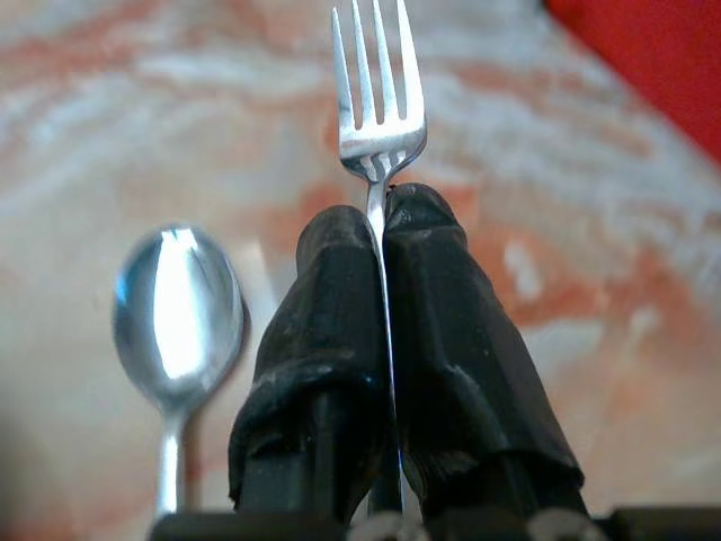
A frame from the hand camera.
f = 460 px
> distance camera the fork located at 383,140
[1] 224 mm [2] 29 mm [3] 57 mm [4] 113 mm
4
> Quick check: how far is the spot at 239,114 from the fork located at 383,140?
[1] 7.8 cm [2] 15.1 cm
2
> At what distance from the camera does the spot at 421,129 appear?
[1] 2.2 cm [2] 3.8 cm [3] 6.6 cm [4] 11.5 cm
4
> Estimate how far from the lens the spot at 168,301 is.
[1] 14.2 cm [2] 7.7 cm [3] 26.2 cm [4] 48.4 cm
1
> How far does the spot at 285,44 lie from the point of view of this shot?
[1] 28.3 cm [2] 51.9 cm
1
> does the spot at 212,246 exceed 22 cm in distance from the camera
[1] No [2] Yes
1
